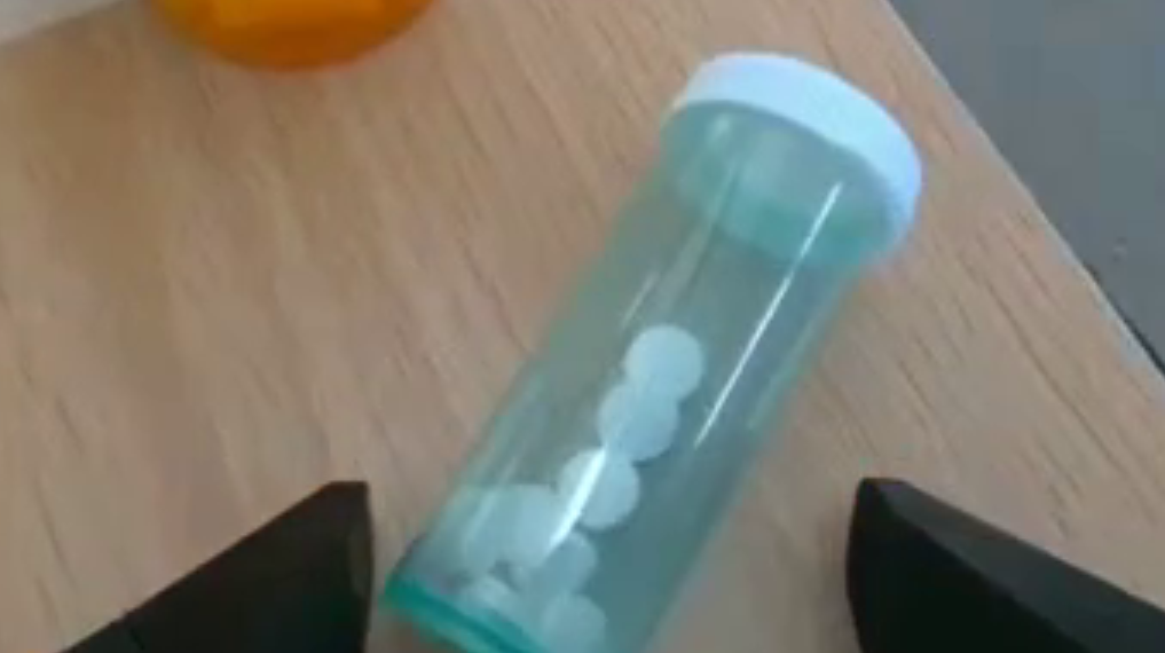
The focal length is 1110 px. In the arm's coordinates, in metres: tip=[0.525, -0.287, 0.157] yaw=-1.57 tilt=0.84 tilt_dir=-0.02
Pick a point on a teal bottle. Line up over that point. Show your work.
Teal bottle: at (651, 434)
Where the gripper would land: (617, 523)
Offset right in the picture ~ 0.003 m
Offset up in the picture ~ 0.006 m
Picture right, in the arm's axes = (cos(yaw), sin(yaw)) = (cos(-1.57), sin(-1.57)) = (0.001, -1.000)
Picture up, in the arm's axes = (-sin(yaw), cos(yaw)) = (1.000, 0.001)
Move = offset right * picture right + offset up * picture up = 0.003 * (0.001, -1.000) + 0.006 * (1.000, 0.001) = (0.006, -0.003) m
Target = tip + move = (0.525, -0.287) + (0.006, -0.003) = (0.531, -0.290) m
Distance to move = sqrt(0.006**2 + (-0.003)**2) = 0.007 m
Lined up before moving (within 0.02 m)? 0.007 < 0.02, so yes
